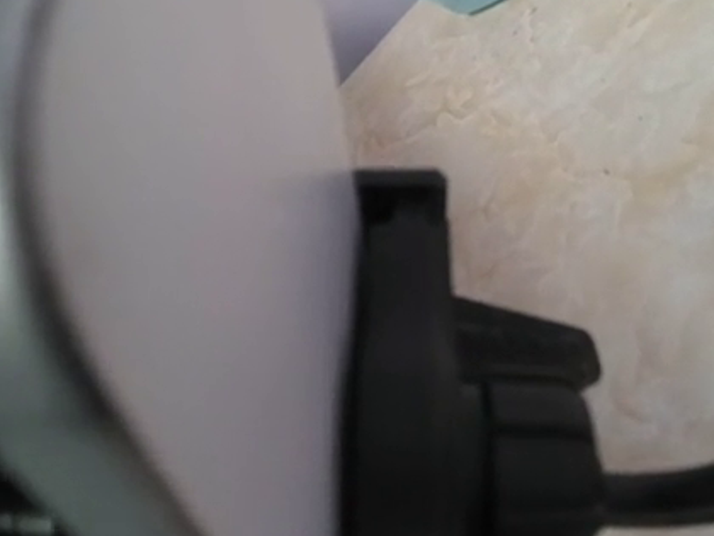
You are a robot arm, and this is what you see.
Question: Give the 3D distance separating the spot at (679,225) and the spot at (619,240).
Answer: About 2.6cm.

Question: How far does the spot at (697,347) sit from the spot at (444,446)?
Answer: Approximately 21.0cm.

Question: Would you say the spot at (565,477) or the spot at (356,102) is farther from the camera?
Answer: The spot at (356,102), I'd say.

